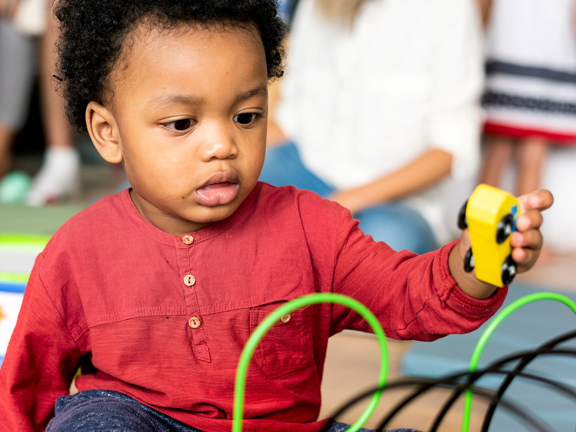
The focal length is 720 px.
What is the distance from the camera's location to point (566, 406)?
43.2 inches

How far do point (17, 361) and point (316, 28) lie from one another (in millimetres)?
1177

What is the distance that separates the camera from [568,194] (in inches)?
86.0

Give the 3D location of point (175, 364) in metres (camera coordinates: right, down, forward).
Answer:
(-0.11, 0.14, 0.68)

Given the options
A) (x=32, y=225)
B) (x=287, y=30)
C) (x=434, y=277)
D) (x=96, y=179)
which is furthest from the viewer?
(x=96, y=179)

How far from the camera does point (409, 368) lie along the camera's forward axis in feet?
3.94

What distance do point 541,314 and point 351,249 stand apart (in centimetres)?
92

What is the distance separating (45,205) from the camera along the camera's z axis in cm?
217

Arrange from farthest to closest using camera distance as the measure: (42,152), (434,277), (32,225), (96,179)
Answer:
(42,152) > (96,179) > (32,225) > (434,277)

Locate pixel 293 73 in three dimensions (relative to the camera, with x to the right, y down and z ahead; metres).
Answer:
(0.01, -0.34, 1.74)

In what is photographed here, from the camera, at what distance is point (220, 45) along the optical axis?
642mm

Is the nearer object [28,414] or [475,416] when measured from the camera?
[28,414]

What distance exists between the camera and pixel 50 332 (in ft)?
2.33

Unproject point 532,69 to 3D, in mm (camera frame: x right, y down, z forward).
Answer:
(667, -399, 2001)

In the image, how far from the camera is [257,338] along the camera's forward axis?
1.40 feet

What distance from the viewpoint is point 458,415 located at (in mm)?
1069

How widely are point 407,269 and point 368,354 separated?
0.65 meters

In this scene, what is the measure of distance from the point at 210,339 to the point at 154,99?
0.23 m

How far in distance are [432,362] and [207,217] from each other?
0.66m

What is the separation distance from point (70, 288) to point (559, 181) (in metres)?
1.80

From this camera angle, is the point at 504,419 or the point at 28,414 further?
the point at 504,419

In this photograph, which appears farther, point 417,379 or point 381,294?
point 381,294

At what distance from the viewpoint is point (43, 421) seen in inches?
29.3
